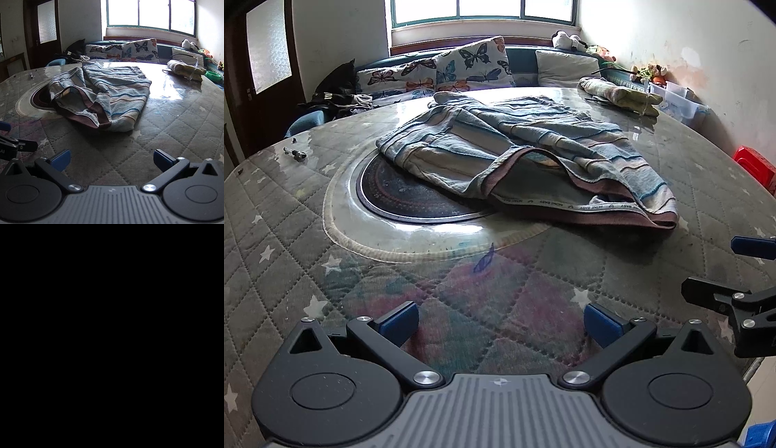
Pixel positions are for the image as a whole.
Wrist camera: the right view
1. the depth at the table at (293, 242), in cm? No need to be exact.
It's about 20cm away.
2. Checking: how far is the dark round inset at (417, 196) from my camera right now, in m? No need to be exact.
Roughly 0.25m.
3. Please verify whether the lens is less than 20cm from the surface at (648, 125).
no
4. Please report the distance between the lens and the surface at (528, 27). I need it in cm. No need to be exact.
Close to 205cm.
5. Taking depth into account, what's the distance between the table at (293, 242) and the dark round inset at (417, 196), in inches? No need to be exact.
Straight line: 6in.
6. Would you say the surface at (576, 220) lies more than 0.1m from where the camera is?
yes
